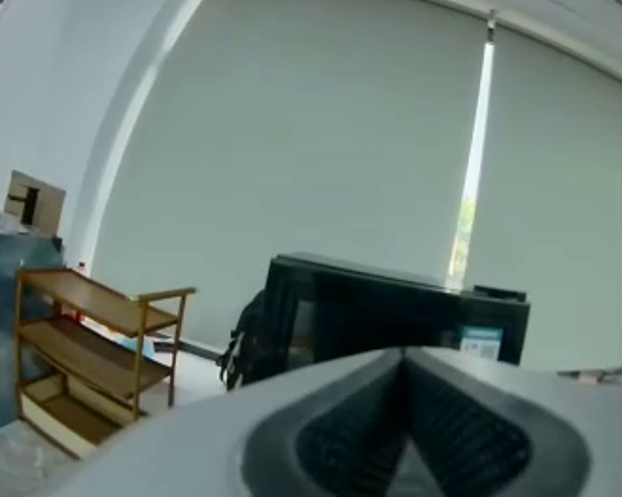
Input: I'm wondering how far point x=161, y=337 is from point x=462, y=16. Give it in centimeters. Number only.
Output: 260
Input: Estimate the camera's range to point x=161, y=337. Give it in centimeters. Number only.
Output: 150
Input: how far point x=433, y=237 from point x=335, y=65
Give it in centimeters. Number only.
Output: 109
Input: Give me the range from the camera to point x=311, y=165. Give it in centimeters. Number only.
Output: 139
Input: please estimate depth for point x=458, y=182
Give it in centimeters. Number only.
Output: 130
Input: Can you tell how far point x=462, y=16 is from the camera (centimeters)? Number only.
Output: 129
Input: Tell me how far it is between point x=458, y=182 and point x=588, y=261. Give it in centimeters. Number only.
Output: 99
